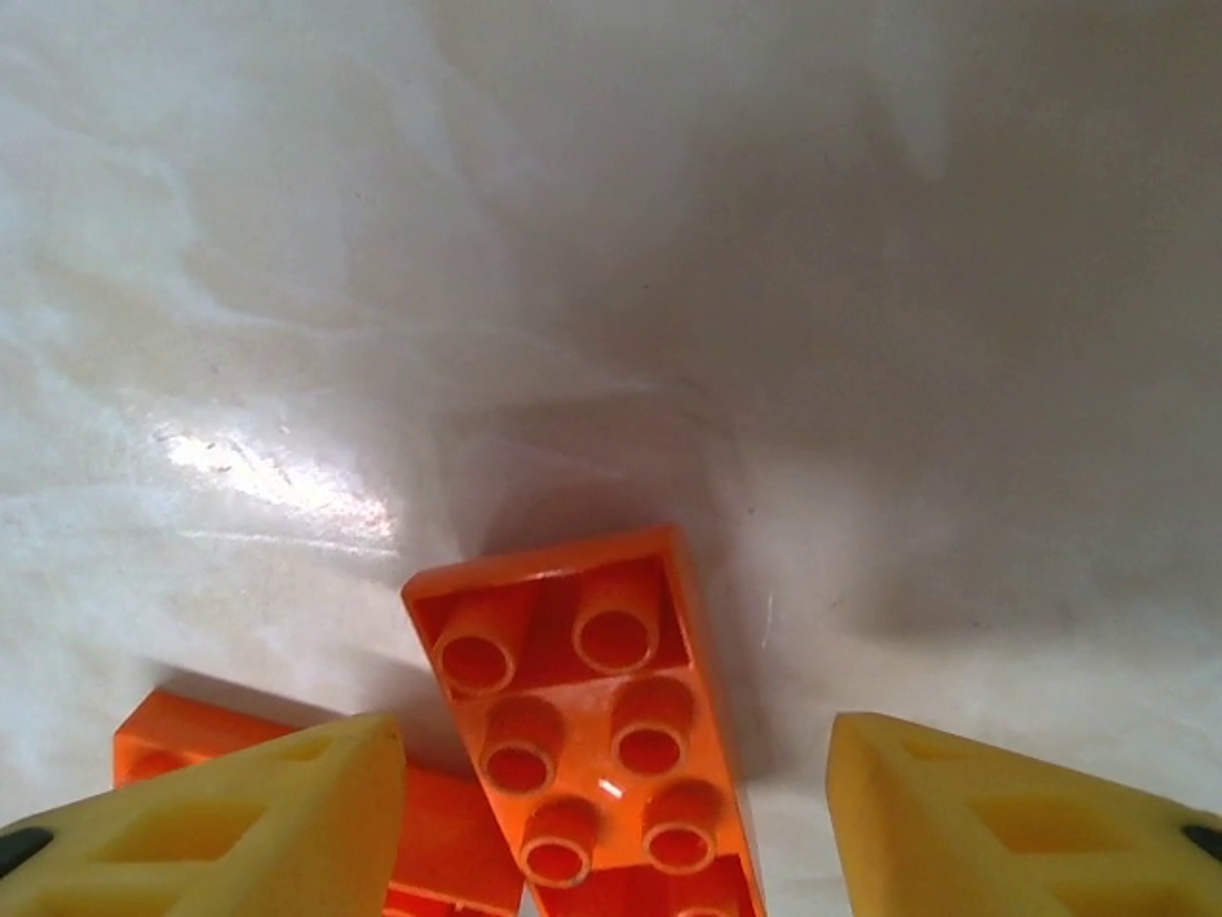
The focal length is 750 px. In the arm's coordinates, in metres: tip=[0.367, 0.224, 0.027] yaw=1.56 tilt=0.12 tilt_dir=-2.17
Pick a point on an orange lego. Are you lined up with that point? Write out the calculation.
Orange lego: at (571, 669)
Where the gripper would land: (616, 750)
Error right in the picture ≈ -0.005 m
Error up in the picture ≈ 0.012 m
Picture right, in the arm's axes = (cos(yaw), sin(yaw)) = (cos(1.56), sin(1.56)) = (0.011, 1.000)
Picture up, in the arm's axes = (-sin(yaw), cos(yaw)) = (-1.000, 0.011)
Move = error right · picture right + error up · picture up = -0.005 · (0.011, 1.000) + 0.012 · (-1.000, 0.011) = (-0.012, -0.005) m
New position = tip + move = (0.367, 0.224) + (-0.012, -0.005) = (0.355, 0.219) m
Distance to move = √((-0.012)² + (-0.005)²) = 0.013 m
Lined up (within 0.02 m)? 0.013 < 0.02, so yes
